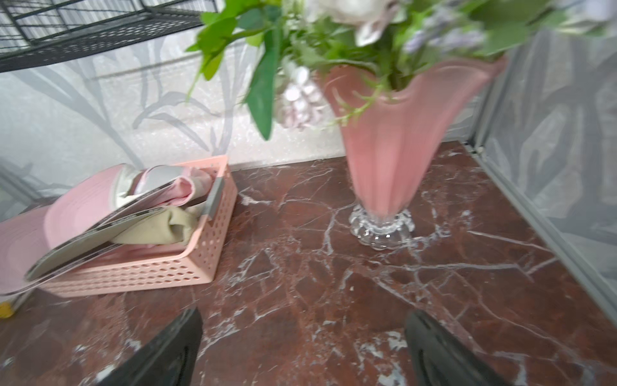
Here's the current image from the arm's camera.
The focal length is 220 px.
1. I need the approach-axis distance from the fingertips to the pink vase at x=388, y=160. (in inches)
5.4 in.
2. In this image, is the beige cap at x=159, y=227 less than 5 in from the tips of the fingers? (yes/no)
No.
3. left or right of the jaws: the pink vase at x=388, y=160
Right.
